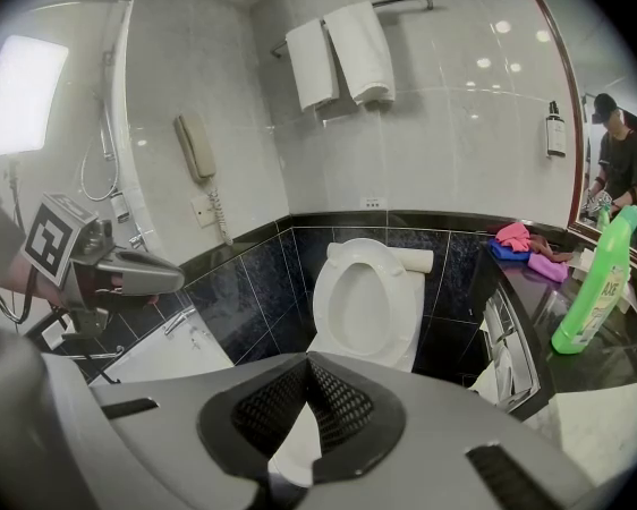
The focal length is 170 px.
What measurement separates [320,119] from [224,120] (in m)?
0.350

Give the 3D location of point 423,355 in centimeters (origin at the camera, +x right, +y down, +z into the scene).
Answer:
(60.7, 56.3, 80.9)

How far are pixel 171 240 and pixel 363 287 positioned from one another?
1.984 feet

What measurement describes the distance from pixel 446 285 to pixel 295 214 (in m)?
0.741

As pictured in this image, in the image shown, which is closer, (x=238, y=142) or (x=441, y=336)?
(x=238, y=142)

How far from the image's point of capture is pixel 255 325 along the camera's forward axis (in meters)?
0.706

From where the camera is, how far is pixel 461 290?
1.904 ft

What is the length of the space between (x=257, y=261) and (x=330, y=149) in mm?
538

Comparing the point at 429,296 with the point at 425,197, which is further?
the point at 429,296

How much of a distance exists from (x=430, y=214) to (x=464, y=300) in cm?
40.0

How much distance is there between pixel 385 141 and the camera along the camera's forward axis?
507 mm

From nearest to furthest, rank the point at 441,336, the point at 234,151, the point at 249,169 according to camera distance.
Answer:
the point at 234,151 < the point at 249,169 < the point at 441,336

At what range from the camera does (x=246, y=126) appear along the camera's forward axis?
55.2 cm

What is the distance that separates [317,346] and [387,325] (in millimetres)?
372

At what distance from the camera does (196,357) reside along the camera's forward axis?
2.617 feet

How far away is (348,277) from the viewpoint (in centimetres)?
54.2

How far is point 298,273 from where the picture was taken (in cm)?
95.7

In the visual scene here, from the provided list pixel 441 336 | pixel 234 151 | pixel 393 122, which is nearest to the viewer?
pixel 393 122

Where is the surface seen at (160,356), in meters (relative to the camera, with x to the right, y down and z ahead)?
(-0.978, 0.626, 0.710)

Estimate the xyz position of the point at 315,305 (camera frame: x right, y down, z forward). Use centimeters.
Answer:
(-1.0, 18.8, 61.9)

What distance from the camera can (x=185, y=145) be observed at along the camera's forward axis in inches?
14.34

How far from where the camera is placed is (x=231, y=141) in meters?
0.514
